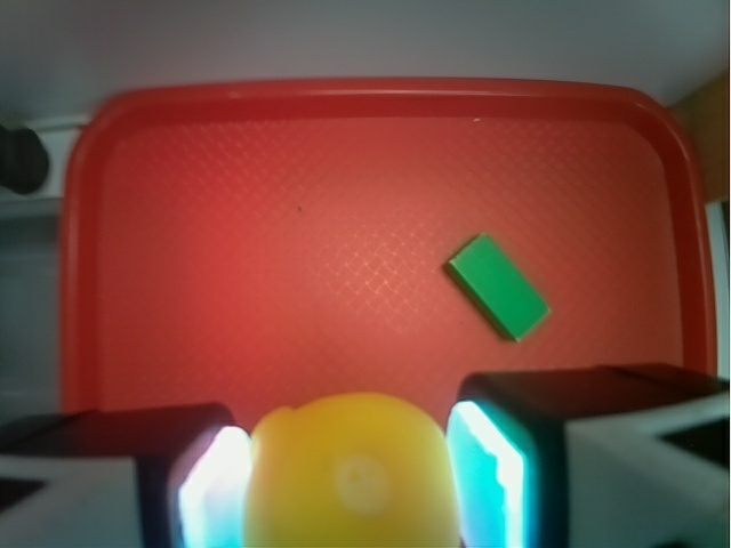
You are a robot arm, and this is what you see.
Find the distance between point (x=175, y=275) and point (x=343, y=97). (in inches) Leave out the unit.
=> 6.5
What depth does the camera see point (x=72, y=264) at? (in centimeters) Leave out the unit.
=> 23.9
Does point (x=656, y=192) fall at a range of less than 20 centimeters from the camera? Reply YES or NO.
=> NO
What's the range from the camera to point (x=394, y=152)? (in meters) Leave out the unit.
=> 0.262
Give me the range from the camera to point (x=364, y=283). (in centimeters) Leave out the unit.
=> 25.4
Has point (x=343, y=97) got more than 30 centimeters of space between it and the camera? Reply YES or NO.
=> NO
